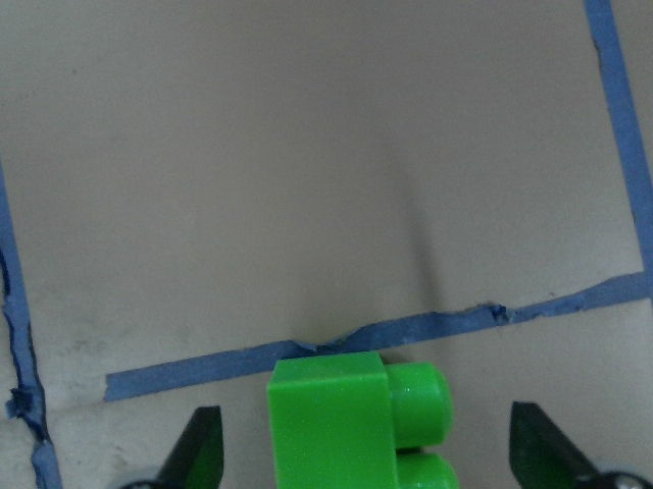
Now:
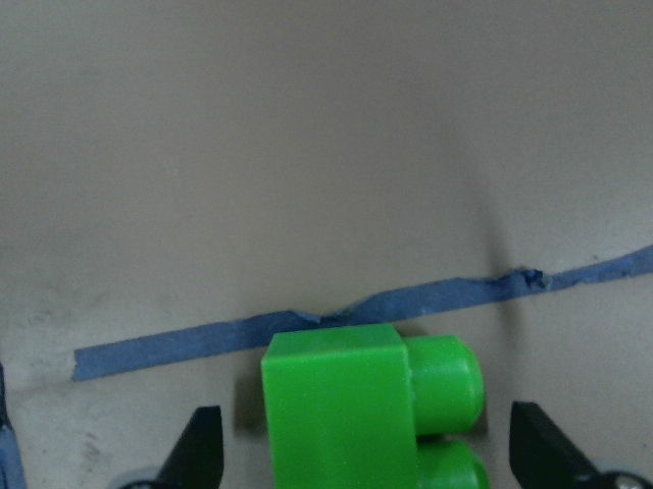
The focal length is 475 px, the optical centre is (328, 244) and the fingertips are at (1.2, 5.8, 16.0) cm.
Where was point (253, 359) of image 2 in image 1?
[259, 382]
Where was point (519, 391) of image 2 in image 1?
[487, 410]
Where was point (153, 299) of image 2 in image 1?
[173, 330]
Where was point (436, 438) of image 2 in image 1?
[413, 451]
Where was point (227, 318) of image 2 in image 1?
[236, 347]
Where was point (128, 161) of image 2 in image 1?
[150, 213]
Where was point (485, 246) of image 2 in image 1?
[456, 284]
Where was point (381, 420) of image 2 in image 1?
[366, 435]
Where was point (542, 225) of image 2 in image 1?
[505, 267]
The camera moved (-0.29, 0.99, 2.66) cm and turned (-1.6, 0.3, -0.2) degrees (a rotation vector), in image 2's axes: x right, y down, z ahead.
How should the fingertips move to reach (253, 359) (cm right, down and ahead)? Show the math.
Match in image 1: (259, 382)
Lens distortion: small
Without the rotation = (259, 382) rotated by (1.6, -0.3, 0.2) degrees = (257, 368)
Disparity in y = 368 - 359 = 9 px, too small to triangulate
Estimated depth: about 15.4 cm
Right of the camera = (x - centre x) * depth / focal length = (253 - 328) * 15.4 / 475 = -2.4 cm
Down from the camera = (y - centre y) * depth / focal length = (359 - 244) * 15.4 / 475 = 3.7 cm
Offset = (right, down, depth) - fingertips = (-2.4, 3.7, 15.4) - (1.2, 5.8, 16.0) = (-3.6, -2.1, -0.6) cm
Would closing now pinch that exact spot? no
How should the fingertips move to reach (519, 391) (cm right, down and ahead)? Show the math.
Match in image 1: (487, 410)
Lens distortion: small
Without the rotation = (487, 410) rotated by (1.6, -0.3, 0.2) degrees = (482, 396)
Disparity in x = 482 - 519 = -37 px
Pixels from centre = 482 - 328 = 154 px
Depth = (focal length * move right - pixels from centre * move ahead) / disparity = (475 * (-0.29) - 154 * 2.66) / (-37) = (-137.75 - 409.64) / (-37) = -547.39 / (-37) = 14.8 cm
Right of the camera = (x - centre x) * depth / focal length = (519 - 328) * 14.8 / 475 = 6.0 cm
Down from the camera = (y - centre y) * depth / focal length = (391 - 244) * 14.8 / 475 = 4.6 cm
Offset = (right, down, depth) - fingertips = (6.0, 4.6, 14.8) - (1.2, 5.8, 16.0) = (4.8, -1.2, -1.2) cm
Would closing now pinch that exact spot? maybe
